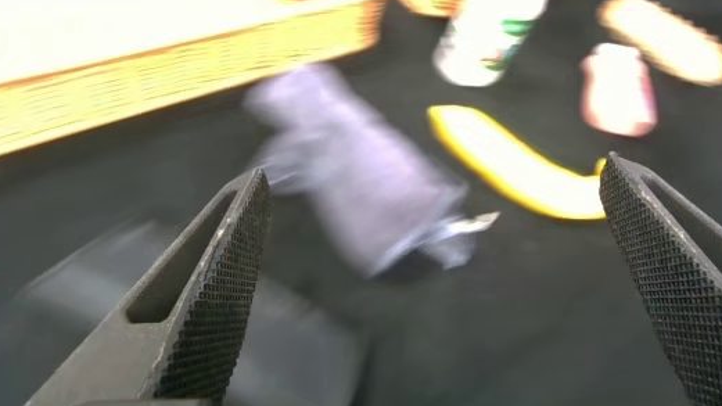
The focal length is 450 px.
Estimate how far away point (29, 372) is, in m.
0.243
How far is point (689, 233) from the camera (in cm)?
9.3
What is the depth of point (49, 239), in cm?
27.8
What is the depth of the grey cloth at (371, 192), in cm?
33.2
